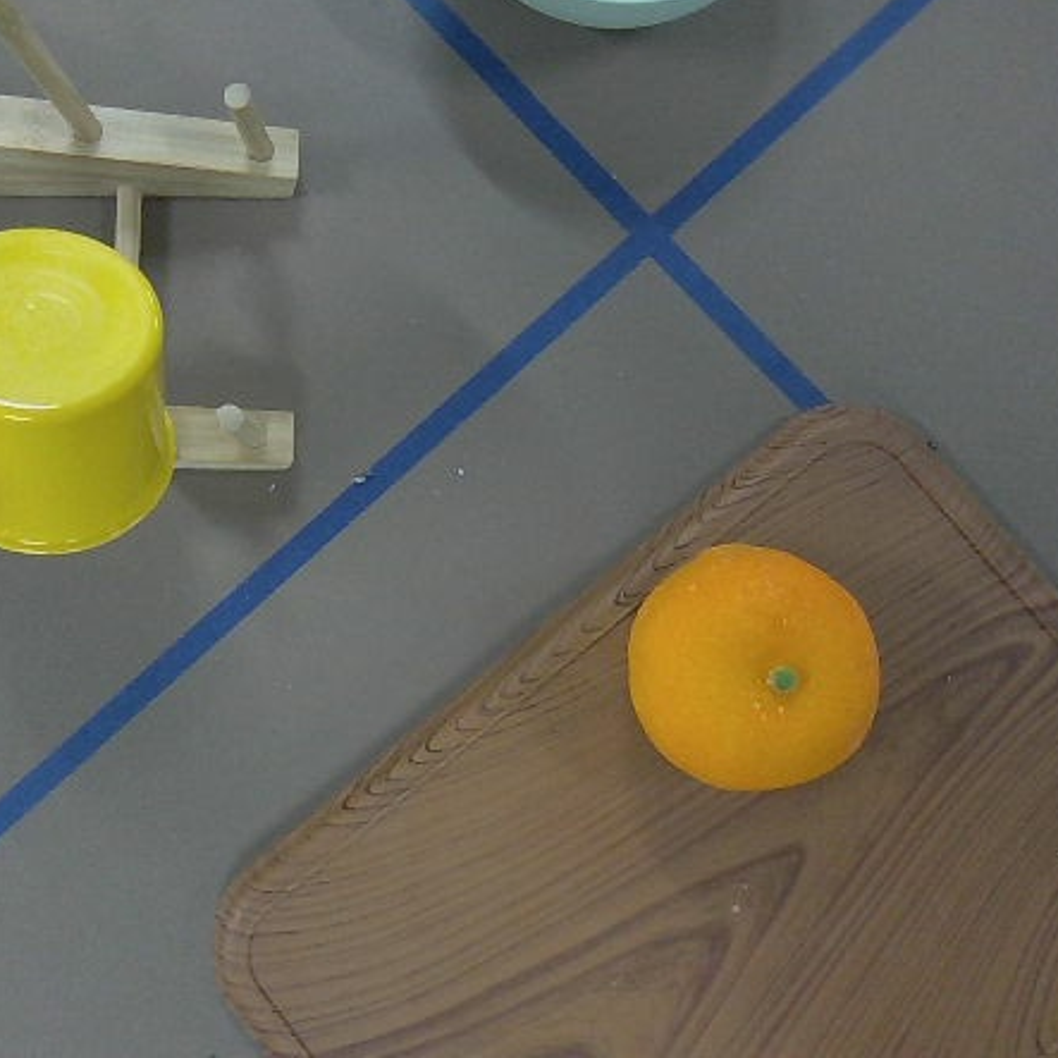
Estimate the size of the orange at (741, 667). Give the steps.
Actual size ~ 7.0 cm
Edge pixels: (629, 667), (877, 667)
Size in the image = 877 - 629 = 248 px
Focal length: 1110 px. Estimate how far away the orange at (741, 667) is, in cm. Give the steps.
Distance from the camera = focal length * actual size / size in the image = 1110 * 7.0 / 248 = 31.3 cm
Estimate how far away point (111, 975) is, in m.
0.38
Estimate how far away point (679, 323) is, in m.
0.40
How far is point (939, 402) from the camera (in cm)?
38.9
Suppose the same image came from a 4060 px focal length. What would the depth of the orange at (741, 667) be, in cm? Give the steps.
Distance from the camera = focal length * actual size / size in the image = 4060 * 7.0 / 248 = 114.6 cm
